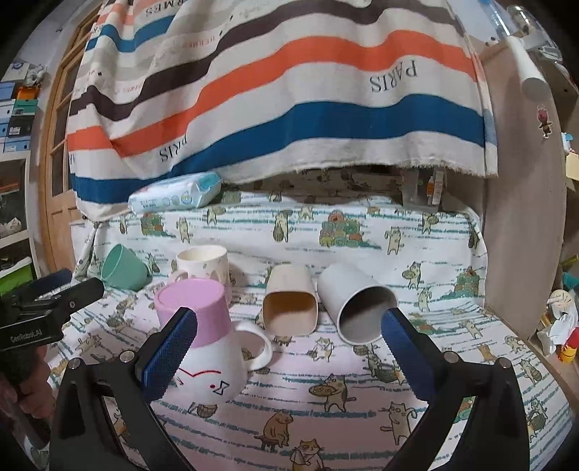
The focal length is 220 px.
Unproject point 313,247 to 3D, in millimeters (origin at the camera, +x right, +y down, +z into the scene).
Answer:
(40, 5, 376)

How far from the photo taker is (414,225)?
1.142 ft

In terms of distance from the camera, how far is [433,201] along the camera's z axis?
32.6cm

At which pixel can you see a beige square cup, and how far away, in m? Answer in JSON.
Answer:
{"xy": [290, 304], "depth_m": 0.324}

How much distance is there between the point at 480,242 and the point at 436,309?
15.6cm

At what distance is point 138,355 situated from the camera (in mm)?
64

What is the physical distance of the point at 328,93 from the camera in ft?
0.954

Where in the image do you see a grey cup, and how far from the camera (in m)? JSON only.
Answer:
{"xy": [358, 308], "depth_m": 0.307}

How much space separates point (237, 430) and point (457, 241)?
452 millimetres

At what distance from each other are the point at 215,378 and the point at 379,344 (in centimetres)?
20.2

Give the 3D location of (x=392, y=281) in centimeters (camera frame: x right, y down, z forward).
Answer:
(19.0, 6.8, 37.5)

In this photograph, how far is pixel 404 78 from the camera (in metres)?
0.243

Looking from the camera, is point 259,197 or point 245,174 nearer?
point 245,174

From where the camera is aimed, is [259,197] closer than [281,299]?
No

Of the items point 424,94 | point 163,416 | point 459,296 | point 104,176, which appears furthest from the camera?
point 104,176

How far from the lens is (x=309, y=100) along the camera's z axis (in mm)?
295

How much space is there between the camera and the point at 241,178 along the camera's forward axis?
448 mm

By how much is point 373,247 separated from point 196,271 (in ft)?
0.947

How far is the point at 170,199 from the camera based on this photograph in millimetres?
394
